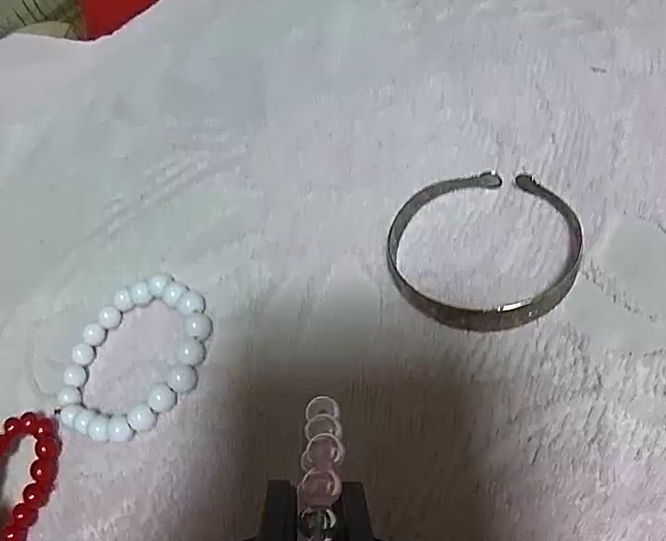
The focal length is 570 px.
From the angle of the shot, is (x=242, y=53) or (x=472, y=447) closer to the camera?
(x=472, y=447)

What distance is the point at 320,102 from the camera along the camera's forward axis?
25.4 centimetres

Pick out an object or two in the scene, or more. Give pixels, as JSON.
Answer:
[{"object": "pink bead bracelet", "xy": [322, 438]}, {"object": "silver bangle", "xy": [485, 264]}]

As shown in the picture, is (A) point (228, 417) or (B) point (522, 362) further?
(A) point (228, 417)

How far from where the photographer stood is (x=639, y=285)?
147 mm

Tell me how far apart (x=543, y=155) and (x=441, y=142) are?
0.131ft

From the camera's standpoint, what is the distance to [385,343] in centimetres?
16.4

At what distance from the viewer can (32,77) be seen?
52.1 centimetres

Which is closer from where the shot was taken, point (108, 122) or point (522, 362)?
point (522, 362)

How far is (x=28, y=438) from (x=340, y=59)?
0.228 meters

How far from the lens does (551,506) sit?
11.9 cm

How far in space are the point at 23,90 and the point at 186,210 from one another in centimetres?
40.6

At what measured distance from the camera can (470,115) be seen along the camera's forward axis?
0.701 ft

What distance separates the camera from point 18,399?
210 mm

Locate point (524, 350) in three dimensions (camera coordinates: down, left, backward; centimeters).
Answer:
(2.1, -5.3, -14.9)

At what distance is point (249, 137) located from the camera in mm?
256

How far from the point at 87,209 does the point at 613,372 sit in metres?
0.258

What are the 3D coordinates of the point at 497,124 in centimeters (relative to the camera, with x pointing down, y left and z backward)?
(-5.7, -6.3, -20.6)
